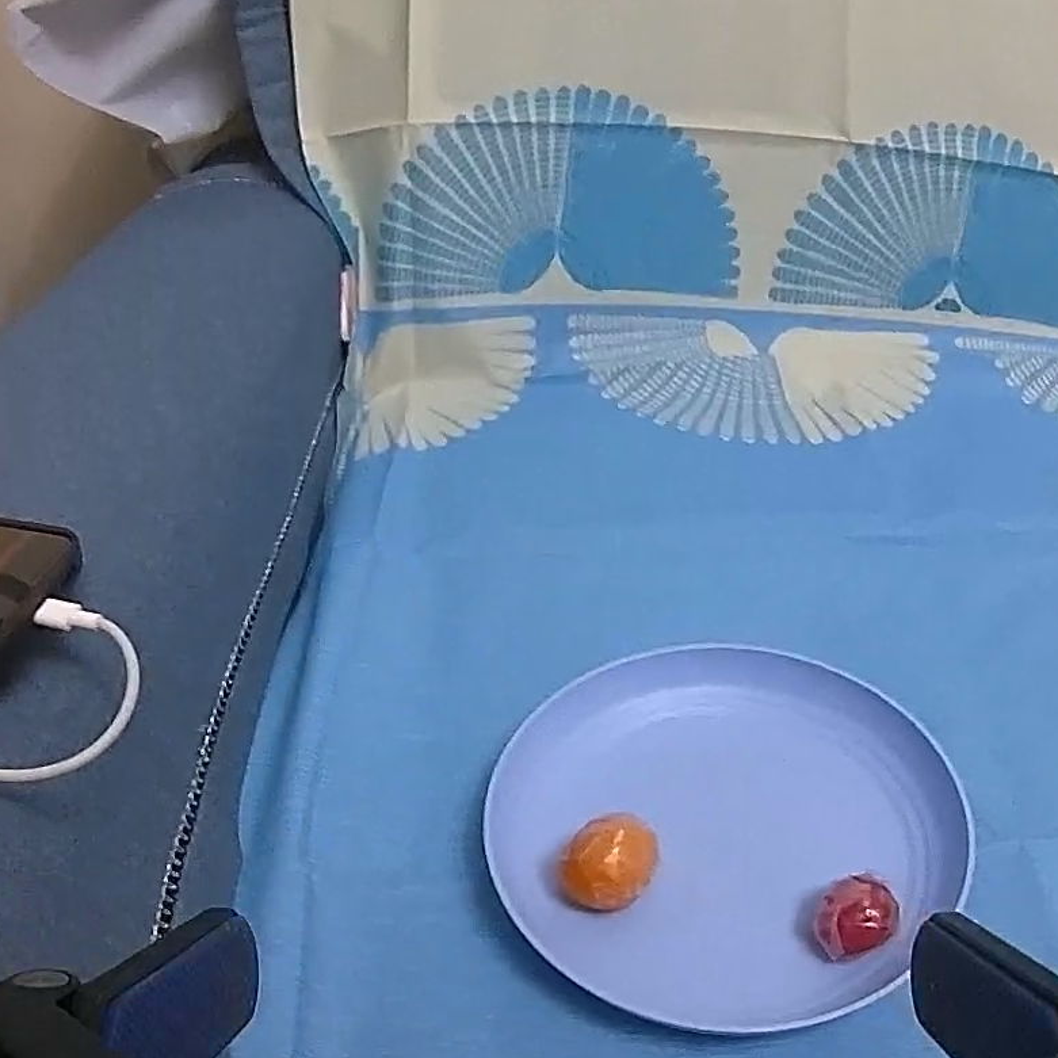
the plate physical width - 20 cm
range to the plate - 43 cm
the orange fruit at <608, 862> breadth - 4 cm
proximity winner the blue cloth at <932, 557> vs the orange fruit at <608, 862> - the orange fruit
